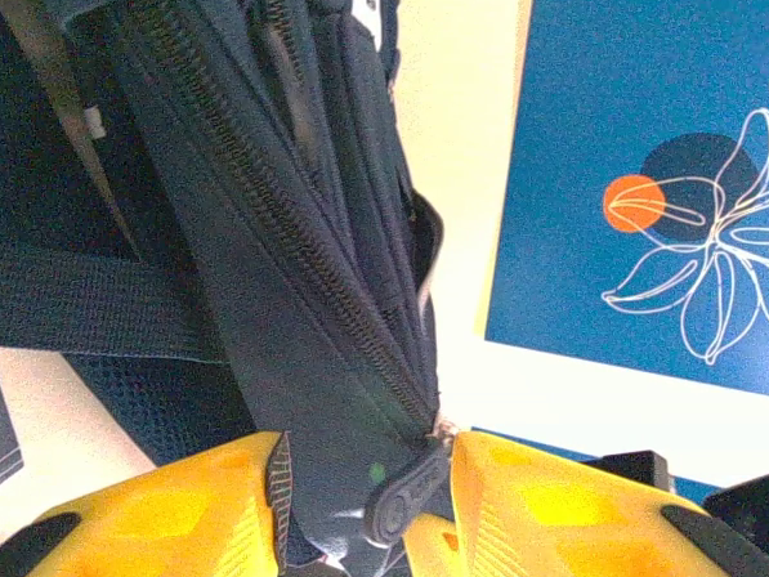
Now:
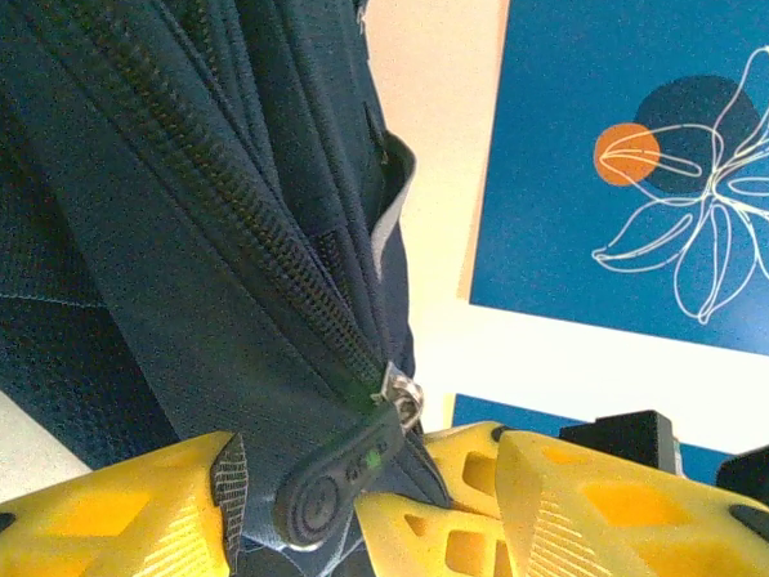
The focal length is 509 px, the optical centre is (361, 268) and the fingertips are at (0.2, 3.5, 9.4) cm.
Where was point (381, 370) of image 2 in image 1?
[431, 414]
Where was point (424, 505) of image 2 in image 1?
[452, 523]
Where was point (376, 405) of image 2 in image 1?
[430, 442]
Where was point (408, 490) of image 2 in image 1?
[446, 512]
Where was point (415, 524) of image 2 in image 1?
[451, 541]
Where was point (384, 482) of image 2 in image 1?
[430, 504]
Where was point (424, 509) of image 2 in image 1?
[454, 529]
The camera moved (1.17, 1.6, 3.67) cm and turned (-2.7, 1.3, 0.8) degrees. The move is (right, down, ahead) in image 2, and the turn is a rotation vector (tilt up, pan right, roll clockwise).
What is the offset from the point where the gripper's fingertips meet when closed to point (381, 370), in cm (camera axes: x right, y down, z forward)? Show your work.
In image 1: (431, 414)
Lens distortion: small
Corrected for the turn = (431, 414) rotated by (2.7, -1.3, -0.8) degrees = (420, 387)
Parallax in x = 420 − 381 = 39 px
Pixels from centre = 420 − 361 = 59 px
Depth = (focal length × move right − pixels from centre × move ahead) / parallax = (509 × 1.17 − 59 × 3.67) / 39 = (595.53 − 216.53) / 39 = 379 / 39 = 9.7 cm
Right of the camera = (x − centre x) × depth / focal length = (381 − 361) × 9.7 / 509 = 0.4 cm
Down from the camera = (y − centre y) × depth / focal length = (370 − 268) × 9.7 / 509 = 1.9 cm
From the fingertips = (right, down, depth) − fingertips = (0.4, 1.9, 9.7) − (0.2, 3.5, 9.4) = (0.2, -1.6, 0.3) cm
Between the fingers? maybe
